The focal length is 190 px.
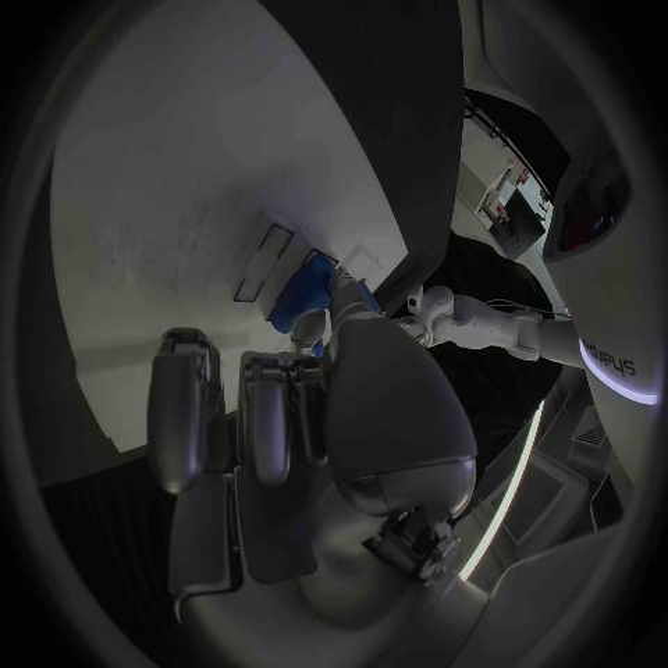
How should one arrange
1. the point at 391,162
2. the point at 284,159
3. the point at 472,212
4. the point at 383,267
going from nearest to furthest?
the point at 284,159 < the point at 391,162 < the point at 383,267 < the point at 472,212

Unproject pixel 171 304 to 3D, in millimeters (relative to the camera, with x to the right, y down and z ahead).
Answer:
(-103, -15, 96)

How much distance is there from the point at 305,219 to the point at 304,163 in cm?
3.6

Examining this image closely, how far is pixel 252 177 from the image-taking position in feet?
0.265

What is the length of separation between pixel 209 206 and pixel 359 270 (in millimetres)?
186

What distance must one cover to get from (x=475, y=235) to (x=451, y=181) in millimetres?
1436

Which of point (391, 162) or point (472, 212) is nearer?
point (391, 162)

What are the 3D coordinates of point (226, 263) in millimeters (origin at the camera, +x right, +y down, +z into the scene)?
(-67, -36, 108)

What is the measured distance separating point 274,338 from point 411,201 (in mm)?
218

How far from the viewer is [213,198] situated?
0.075 meters

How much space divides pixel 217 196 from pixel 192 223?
17 mm

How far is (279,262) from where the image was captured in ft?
0.410

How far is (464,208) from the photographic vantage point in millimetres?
1197

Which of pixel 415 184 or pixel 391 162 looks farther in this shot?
pixel 415 184

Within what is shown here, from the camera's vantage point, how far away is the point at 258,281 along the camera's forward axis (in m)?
0.126

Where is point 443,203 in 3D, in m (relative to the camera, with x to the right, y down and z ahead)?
(0.192, -0.174, 0.251)

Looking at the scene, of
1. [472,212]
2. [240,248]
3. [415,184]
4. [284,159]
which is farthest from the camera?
[472,212]

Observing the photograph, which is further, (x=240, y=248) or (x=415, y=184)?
(x=415, y=184)

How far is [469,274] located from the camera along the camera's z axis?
1080mm

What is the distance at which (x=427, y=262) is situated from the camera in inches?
18.55

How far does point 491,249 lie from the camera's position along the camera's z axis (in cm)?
106.6

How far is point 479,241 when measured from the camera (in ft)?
3.635

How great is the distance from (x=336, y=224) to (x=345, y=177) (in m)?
0.036
